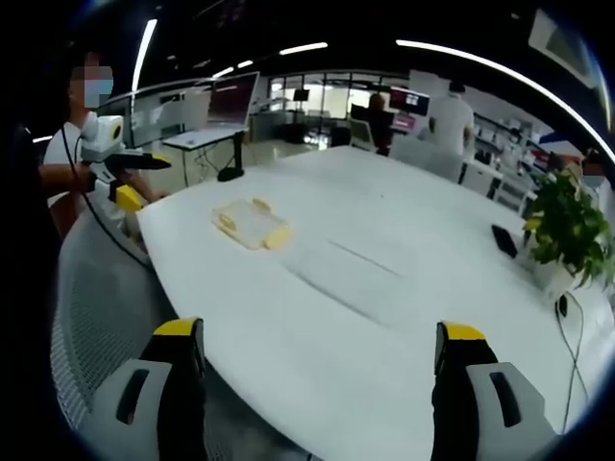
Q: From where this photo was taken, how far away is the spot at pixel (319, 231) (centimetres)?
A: Looks like 41.5 centimetres.
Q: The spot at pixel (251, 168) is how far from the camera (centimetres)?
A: That's 72.4 centimetres.
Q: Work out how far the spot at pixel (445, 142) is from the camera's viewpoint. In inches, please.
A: About 74.0 inches.
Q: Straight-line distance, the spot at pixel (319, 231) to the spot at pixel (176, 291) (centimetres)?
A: It comes to 29.3 centimetres.
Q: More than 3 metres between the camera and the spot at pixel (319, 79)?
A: Yes
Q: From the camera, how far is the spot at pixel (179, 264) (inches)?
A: The depth is 12.0 inches.
